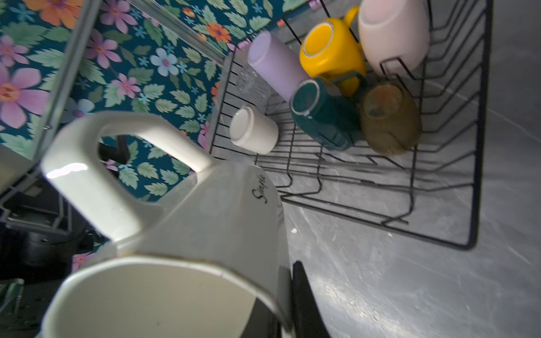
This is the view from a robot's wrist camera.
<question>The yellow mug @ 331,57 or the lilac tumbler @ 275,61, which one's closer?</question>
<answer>That would be the yellow mug.</answer>
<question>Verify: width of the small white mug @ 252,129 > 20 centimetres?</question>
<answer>Nope.</answer>
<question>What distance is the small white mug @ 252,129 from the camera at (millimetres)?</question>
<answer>Around 389 millimetres.</answer>
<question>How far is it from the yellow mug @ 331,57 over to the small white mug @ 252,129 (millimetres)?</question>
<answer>Around 193 millimetres, point to point.</answer>
